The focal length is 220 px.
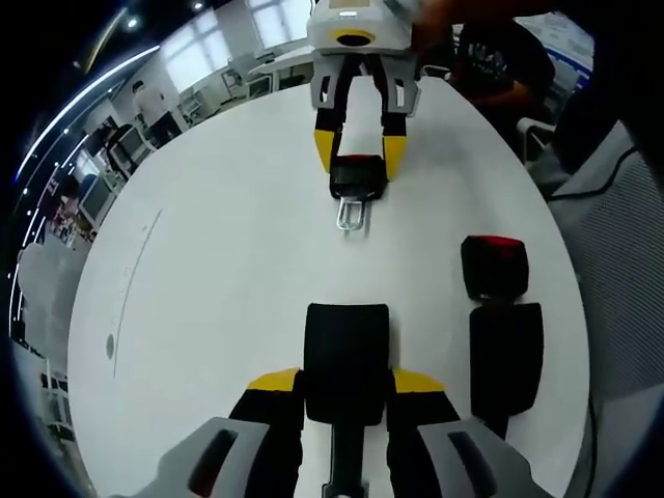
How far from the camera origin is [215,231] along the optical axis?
8.60 inches

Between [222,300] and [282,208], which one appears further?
[282,208]

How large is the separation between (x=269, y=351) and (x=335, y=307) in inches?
2.96

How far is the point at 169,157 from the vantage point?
41.9 centimetres

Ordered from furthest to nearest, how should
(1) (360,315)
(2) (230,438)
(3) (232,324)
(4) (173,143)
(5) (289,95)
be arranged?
(4) (173,143) → (5) (289,95) → (3) (232,324) → (1) (360,315) → (2) (230,438)

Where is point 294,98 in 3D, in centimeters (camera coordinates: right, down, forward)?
(-11.4, -39.1, 39.9)

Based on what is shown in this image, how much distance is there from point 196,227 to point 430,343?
10.99 inches

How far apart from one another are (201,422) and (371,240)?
0.739ft

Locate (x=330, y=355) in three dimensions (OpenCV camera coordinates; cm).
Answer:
(-0.6, 4.7, 10.7)

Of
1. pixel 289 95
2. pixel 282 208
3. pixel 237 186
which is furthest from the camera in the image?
pixel 289 95

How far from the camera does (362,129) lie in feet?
0.865

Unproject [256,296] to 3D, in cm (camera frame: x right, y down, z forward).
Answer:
(-7.2, 2.6, 17.4)

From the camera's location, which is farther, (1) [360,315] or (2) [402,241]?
(2) [402,241]

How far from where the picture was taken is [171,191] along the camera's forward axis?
298 mm

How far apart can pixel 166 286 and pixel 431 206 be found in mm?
300

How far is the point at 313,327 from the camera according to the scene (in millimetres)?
114

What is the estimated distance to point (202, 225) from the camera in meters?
0.229

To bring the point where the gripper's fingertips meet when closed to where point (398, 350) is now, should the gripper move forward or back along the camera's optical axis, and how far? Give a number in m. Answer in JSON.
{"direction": "forward", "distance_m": 0.023}

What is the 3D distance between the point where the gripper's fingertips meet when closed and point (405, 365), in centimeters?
4.3

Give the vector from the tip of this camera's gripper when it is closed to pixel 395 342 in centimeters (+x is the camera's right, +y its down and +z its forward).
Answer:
(3.3, -0.5, 2.6)

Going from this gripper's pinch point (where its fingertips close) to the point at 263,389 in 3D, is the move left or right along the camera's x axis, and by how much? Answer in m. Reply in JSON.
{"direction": "left", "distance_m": 0.037}

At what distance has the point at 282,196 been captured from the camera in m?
0.222

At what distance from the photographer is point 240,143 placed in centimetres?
31.4

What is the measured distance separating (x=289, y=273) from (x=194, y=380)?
0.137 metres

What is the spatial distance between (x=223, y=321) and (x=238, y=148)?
0.289 m

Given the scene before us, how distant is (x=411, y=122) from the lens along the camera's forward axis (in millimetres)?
259

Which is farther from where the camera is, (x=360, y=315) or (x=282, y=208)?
(x=282, y=208)
